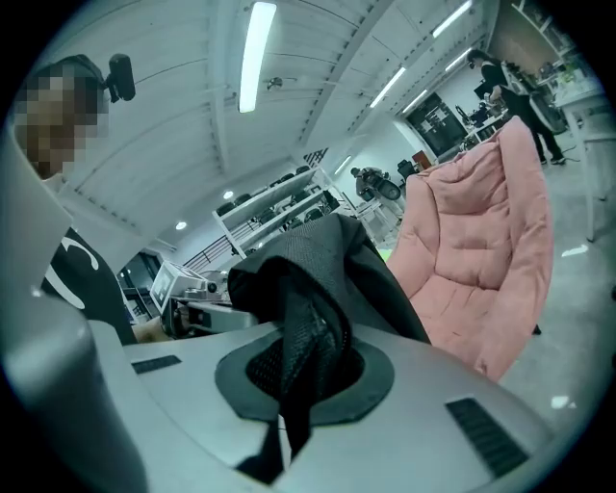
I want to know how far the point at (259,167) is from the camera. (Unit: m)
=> Approximately 3.057 m.
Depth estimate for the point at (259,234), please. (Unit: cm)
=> The camera is 213.5 cm from the point at (259,234).
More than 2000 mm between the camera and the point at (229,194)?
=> Yes.
